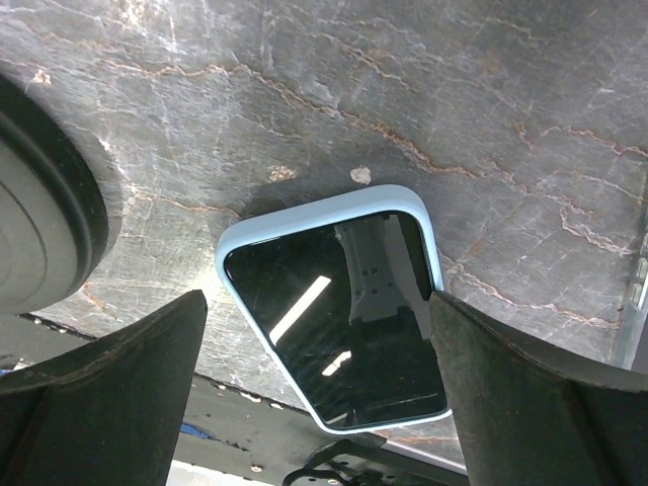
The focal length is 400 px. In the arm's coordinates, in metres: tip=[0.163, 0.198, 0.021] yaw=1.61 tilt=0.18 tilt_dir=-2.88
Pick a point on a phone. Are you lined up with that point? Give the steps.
Phone: pixel (331, 277)
Going straight down, the gripper lands at: (317, 292)
Offset right in the image ≈ 0.005 m
Offset up in the image ≈ 0.009 m
Image right, in the arm's axes = (cos(yaw), sin(yaw)) = (cos(1.61), sin(1.61)) = (-0.039, 0.999)
Image up, in the arm's axes = (-sin(yaw), cos(yaw)) = (-0.999, -0.039)
Move = offset right × image right + offset up × image up = 0.005 × (-0.039, 0.999) + 0.009 × (-0.999, -0.039) = (-0.009, 0.005) m
Goal = tip + move = (0.163, 0.198) + (-0.009, 0.005) = (0.154, 0.203) m
Distance to move = √((-0.009)² + 0.005²) = 0.010 m
Lined up (within 0.02 m)? 0.010 < 0.02, so yes
